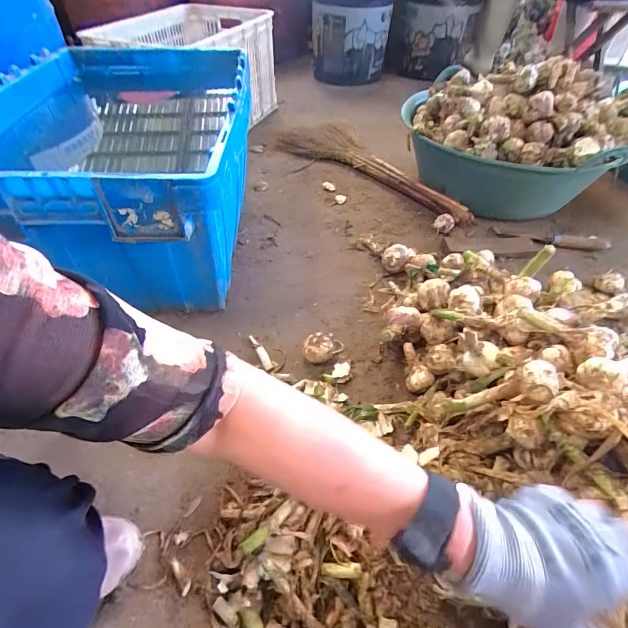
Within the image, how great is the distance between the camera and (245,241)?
878 millimetres

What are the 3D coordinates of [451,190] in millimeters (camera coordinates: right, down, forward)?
(365, -327, 977)

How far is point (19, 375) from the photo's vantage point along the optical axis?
6.39 inches

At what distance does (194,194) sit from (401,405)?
424 millimetres

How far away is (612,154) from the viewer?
76.6 centimetres

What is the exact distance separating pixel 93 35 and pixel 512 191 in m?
1.187

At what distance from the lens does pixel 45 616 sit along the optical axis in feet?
0.497

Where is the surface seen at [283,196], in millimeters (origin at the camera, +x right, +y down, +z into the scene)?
(-84, -325, 1015)

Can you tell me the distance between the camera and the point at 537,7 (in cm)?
177.2

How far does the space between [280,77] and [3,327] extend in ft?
7.084

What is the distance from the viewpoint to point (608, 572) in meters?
0.231

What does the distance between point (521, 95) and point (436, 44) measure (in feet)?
3.340

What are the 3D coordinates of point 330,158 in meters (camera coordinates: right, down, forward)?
(0.053, -0.493, 1.170)

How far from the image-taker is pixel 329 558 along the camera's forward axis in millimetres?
434

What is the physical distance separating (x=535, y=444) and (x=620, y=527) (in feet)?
0.454

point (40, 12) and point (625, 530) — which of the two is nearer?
point (625, 530)

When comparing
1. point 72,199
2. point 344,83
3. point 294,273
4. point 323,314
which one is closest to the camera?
point 72,199

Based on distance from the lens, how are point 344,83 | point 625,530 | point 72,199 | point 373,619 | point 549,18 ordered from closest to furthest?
1. point 625,530
2. point 373,619
3. point 72,199
4. point 344,83
5. point 549,18

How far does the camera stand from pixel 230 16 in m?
1.295

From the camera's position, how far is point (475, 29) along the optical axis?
1.698m

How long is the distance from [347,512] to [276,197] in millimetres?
900

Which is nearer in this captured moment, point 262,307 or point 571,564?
point 571,564

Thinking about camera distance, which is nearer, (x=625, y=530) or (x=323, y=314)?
(x=625, y=530)
